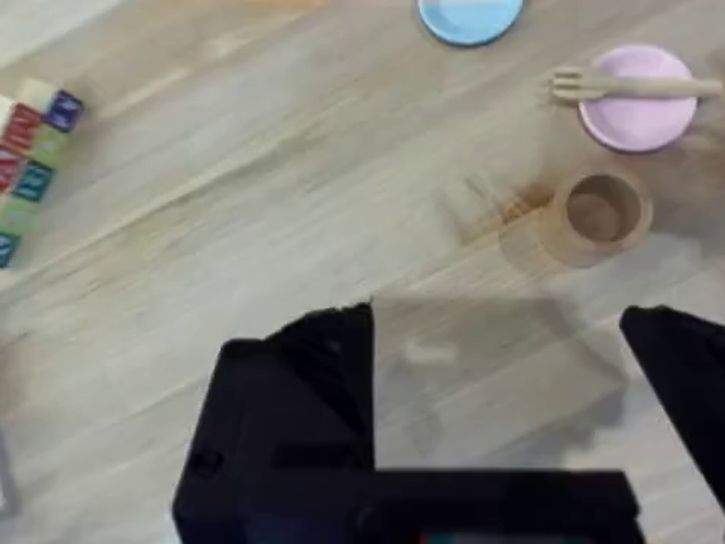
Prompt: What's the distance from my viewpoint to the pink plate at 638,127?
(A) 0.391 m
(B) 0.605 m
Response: A

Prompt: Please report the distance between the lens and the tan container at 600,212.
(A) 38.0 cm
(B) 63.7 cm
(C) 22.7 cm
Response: A

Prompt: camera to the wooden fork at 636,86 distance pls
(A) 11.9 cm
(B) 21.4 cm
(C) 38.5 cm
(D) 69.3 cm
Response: C

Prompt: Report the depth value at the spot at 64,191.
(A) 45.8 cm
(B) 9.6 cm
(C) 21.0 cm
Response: A

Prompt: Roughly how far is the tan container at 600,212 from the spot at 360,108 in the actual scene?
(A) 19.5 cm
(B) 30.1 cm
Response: A

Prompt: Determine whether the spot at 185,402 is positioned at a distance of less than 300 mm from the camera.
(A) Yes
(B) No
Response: B

